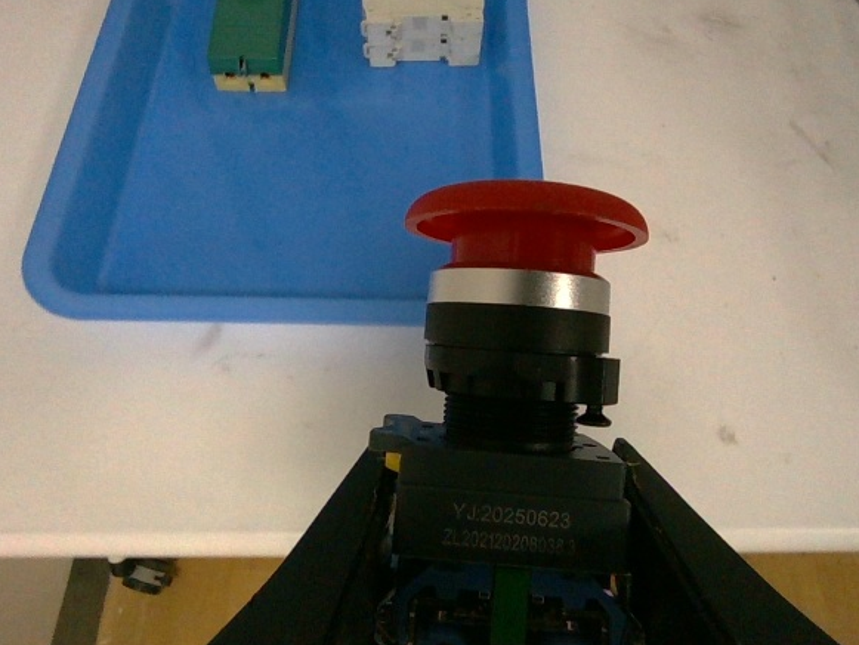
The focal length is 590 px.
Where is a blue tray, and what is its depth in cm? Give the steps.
Pixel: (198, 203)
Edge pixels: (65, 136), (537, 136)
Size in pixels = 537 - 65 = 472 px
True size ~ 25.8 cm
Distance from the camera = focal length * true size / size in pixels = 590 * 25.8 / 472 = 32.2 cm
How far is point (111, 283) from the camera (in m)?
0.314
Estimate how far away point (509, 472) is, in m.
0.078
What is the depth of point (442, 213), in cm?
8.3
